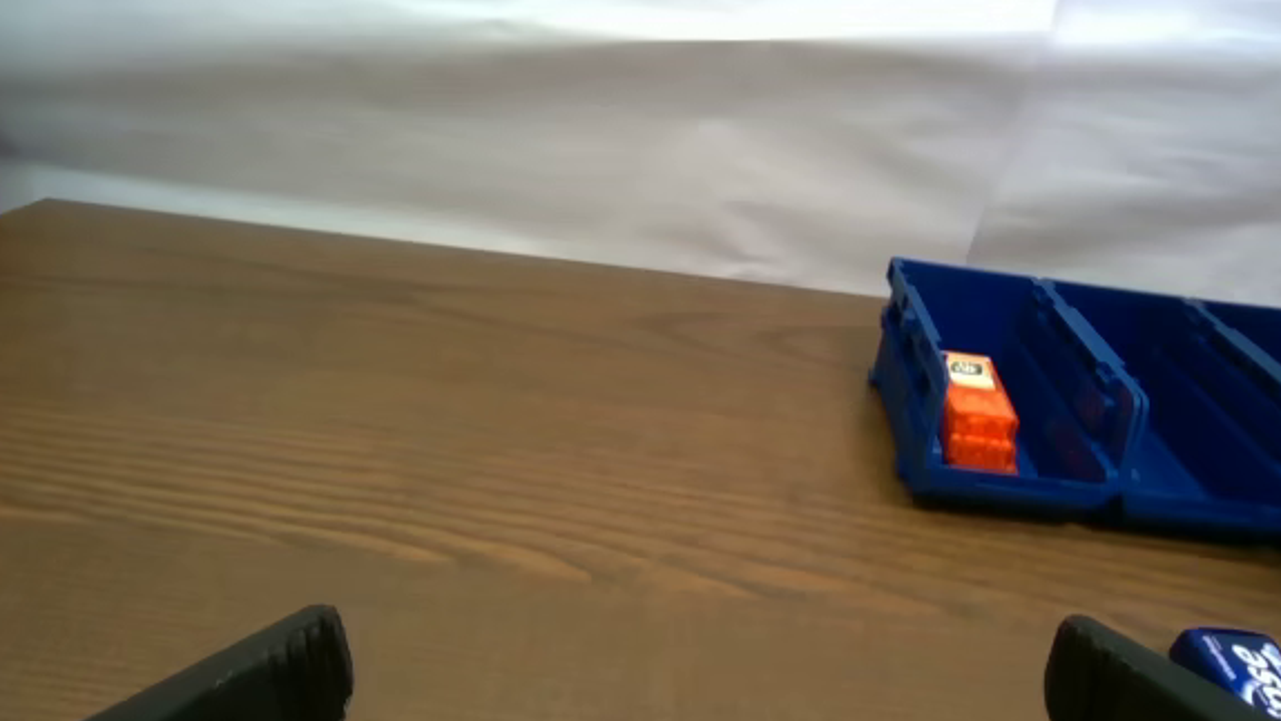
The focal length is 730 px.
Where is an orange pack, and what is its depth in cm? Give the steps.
Location: (978, 414)
Edges: (945, 411), (1014, 411)
Size in the image = 1014 - 945 = 69 px
True size ≈ 3.8 cm
Distance = focal length × true size / size in the image = 730 × 3.8 / 69 = 40.2 cm
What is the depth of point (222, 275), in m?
0.531
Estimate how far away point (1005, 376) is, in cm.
48.2
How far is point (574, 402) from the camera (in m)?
0.440
